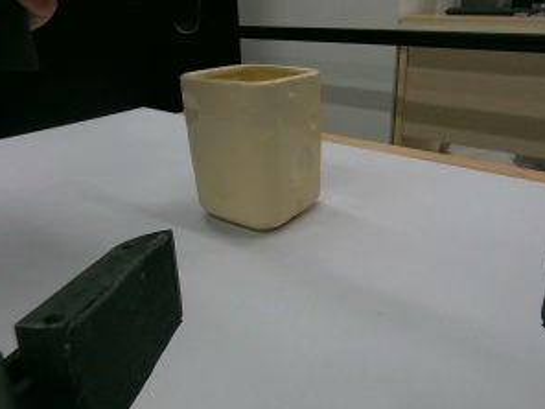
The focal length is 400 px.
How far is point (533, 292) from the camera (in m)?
0.24
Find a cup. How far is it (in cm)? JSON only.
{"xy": [251, 104], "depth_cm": 25.2}
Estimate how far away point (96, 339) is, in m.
0.06
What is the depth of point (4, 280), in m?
0.25
